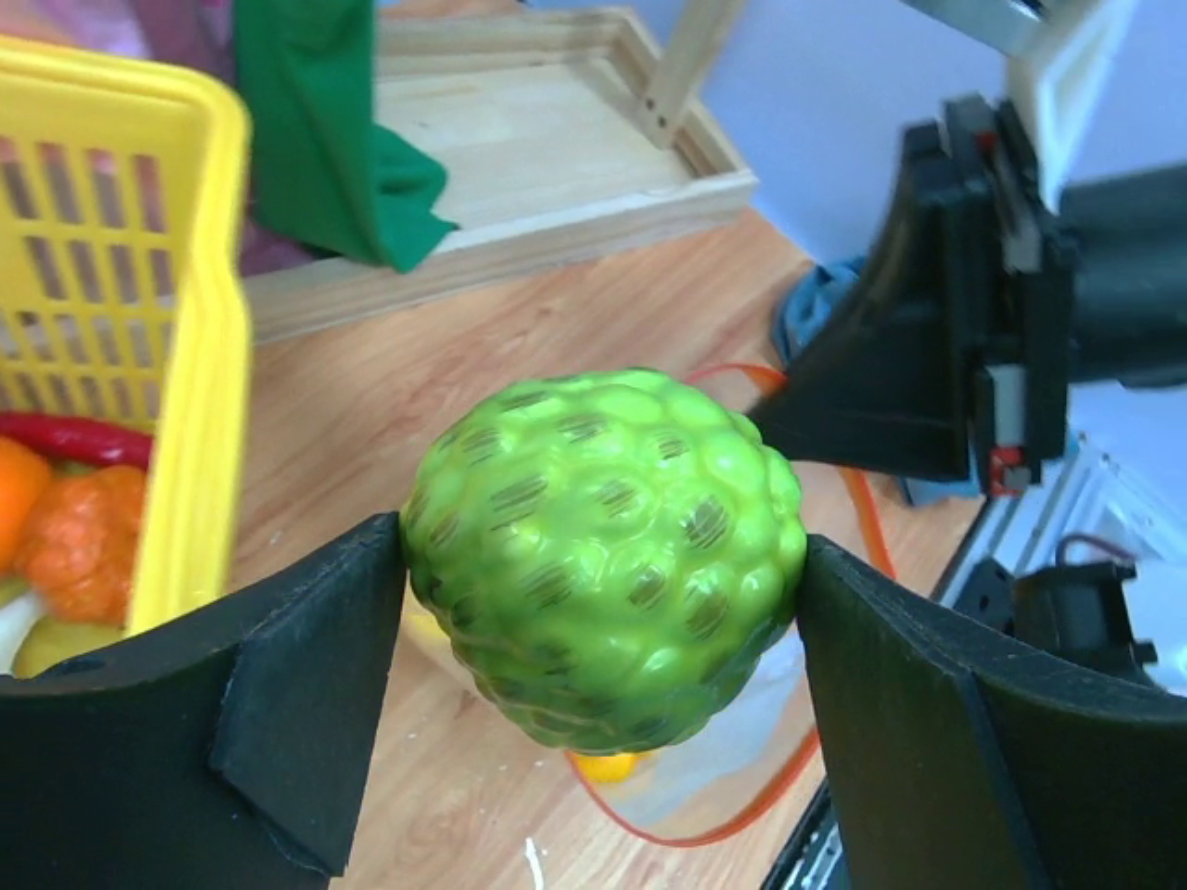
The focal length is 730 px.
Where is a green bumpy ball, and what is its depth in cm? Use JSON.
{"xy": [594, 483], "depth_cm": 11.7}
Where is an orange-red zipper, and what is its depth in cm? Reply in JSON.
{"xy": [742, 816], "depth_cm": 44.0}
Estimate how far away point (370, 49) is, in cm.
29.2
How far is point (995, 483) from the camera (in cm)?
21.7
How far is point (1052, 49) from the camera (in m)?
0.159
